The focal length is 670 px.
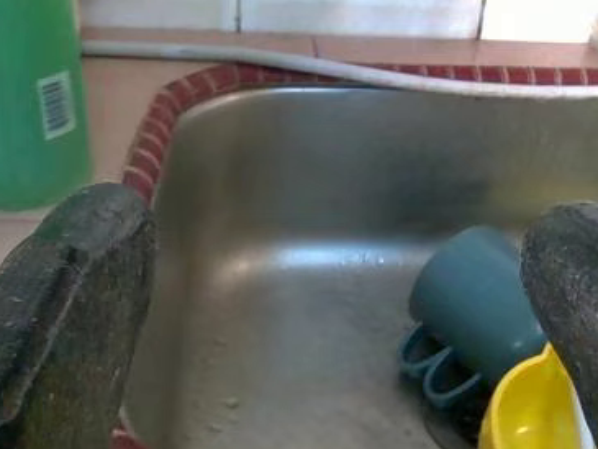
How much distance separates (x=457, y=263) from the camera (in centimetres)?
41.2

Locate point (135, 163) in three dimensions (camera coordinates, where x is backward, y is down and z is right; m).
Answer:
(-0.319, -0.030, -0.080)

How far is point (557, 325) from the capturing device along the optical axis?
95mm

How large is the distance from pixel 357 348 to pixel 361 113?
155 mm

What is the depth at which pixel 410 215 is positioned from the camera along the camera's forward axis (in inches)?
19.23

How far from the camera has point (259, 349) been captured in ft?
1.431

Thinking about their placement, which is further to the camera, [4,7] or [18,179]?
[18,179]

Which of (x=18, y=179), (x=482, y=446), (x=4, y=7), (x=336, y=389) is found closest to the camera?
(x=4, y=7)

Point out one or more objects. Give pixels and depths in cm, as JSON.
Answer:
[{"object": "teal mug", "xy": [482, 297], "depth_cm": 39.5}]

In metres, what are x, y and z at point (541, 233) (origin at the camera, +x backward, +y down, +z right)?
(-0.098, 0.001, 0.036)

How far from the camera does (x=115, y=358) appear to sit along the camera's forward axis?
8.6 centimetres

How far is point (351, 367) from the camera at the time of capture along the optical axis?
428mm

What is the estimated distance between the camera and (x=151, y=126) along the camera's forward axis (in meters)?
0.354

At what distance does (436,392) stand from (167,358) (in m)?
0.157

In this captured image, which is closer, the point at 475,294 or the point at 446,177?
the point at 475,294

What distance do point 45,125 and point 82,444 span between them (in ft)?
0.702

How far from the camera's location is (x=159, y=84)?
40.2 cm

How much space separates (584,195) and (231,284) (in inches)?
10.44
